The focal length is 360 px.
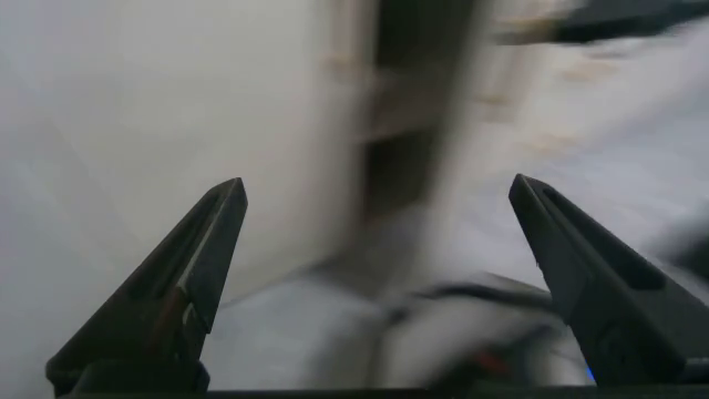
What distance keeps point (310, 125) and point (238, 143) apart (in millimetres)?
106

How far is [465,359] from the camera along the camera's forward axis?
57.7cm

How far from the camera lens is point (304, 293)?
34.55 inches

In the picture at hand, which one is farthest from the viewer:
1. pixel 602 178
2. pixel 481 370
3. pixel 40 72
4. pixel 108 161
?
pixel 602 178

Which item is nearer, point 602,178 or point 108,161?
point 108,161

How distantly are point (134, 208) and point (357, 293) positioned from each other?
56.2cm

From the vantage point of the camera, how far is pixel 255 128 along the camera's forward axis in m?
0.473

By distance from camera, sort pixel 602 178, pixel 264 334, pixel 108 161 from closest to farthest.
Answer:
pixel 108 161, pixel 264 334, pixel 602 178

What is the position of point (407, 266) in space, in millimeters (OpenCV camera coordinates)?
(138, 163, 944)

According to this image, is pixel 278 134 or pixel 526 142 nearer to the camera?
pixel 278 134

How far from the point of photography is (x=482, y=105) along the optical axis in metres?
0.714

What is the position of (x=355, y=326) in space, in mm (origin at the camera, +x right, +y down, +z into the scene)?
(2, 285, 841)

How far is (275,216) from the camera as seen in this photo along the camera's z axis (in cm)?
62.8

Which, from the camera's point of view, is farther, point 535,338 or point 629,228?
point 629,228

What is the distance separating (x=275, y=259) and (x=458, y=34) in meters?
0.523

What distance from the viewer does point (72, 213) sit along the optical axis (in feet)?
1.361

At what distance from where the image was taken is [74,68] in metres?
0.321

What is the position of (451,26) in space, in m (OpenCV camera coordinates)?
(0.143, -0.260, 0.526)

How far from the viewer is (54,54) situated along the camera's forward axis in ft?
1.005

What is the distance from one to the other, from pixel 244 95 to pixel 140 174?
0.513 ft

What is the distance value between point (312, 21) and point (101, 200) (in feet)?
1.067

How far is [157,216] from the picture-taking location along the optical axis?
1.601 ft

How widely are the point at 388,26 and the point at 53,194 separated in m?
0.440
